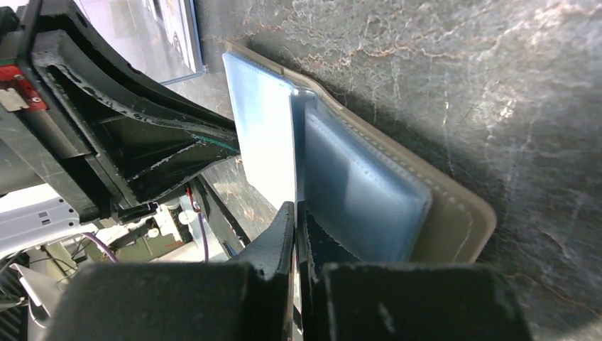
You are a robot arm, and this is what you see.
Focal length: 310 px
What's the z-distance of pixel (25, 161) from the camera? 5.2 inches.
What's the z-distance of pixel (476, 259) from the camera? 3.5 inches.
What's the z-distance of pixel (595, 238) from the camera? 2.5 inches.
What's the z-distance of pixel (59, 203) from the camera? 16.4 inches.
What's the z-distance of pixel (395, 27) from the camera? 3.3 inches.
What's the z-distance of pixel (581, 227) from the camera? 2.5 inches.
